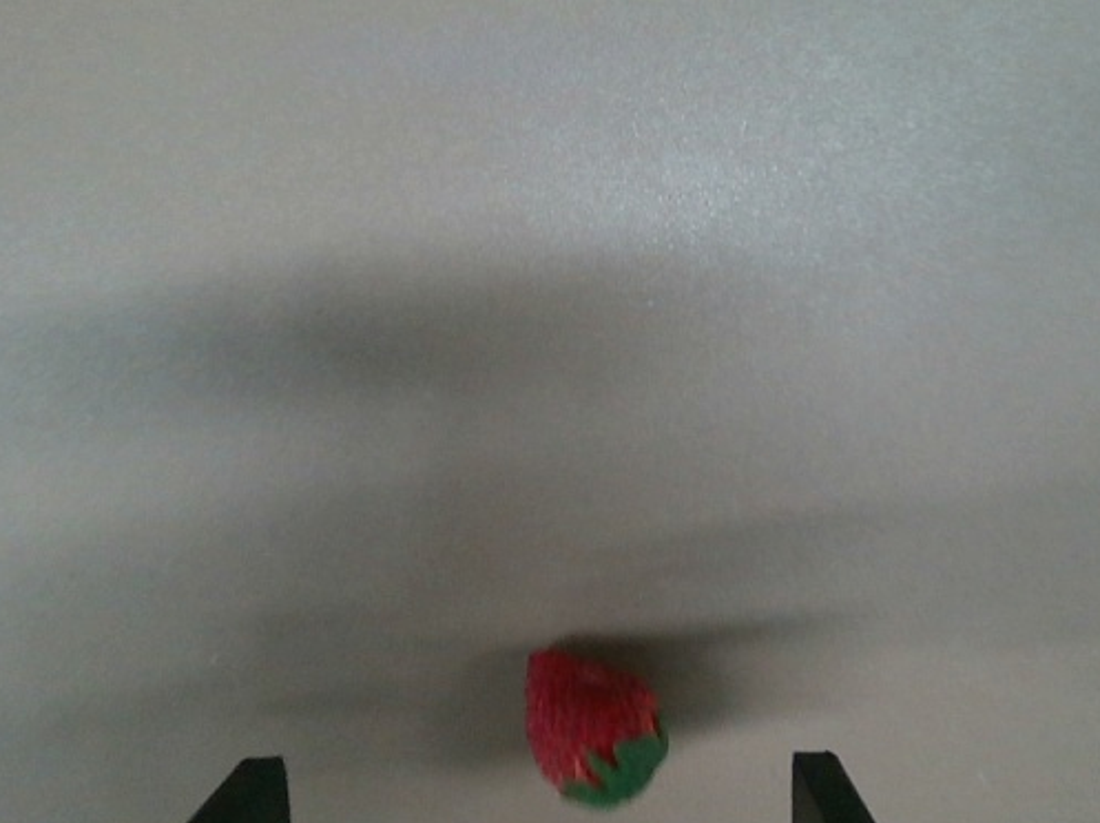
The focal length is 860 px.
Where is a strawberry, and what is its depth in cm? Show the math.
Pixel: (589, 713)
Endpoints: (597, 662), (597, 806)
Span in pixels = 806 - 662 = 144 px
Actual span: about 3.3 cm
Distance = focal length * actual span / span in pixels = 860 * 3.3 / 144 = 19.7 cm
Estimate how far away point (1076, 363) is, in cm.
19.8
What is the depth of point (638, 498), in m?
0.206
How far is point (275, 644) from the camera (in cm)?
21.5
